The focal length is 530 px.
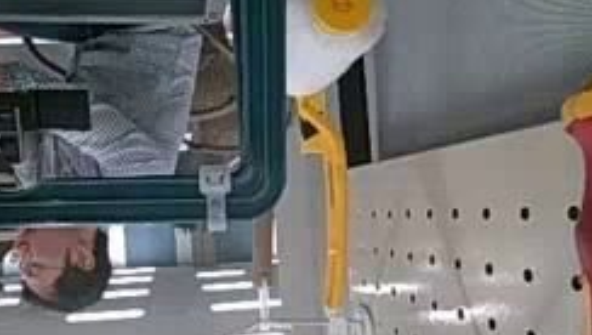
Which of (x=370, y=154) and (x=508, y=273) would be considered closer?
(x=508, y=273)

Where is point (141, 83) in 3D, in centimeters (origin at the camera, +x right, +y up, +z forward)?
(-36.8, 19.9, 123.7)

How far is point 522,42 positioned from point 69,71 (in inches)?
44.52

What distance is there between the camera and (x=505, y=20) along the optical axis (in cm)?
32.2

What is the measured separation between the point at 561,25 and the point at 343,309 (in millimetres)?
175

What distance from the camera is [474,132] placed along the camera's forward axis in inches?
13.81

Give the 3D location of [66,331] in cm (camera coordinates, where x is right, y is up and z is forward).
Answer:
(-167.5, -119.7, 358.0)

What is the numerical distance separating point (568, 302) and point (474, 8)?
0.193m

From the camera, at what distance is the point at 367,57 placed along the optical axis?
0.505 meters

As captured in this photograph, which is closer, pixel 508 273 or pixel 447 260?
pixel 508 273

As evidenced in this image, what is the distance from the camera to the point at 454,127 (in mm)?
372

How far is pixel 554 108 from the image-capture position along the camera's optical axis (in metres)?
0.286

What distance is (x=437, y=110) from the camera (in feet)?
1.285

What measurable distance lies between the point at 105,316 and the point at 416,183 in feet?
12.516

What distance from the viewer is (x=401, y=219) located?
0.379 metres

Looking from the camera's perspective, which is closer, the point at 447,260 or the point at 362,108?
the point at 447,260

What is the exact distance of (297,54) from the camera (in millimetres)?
245
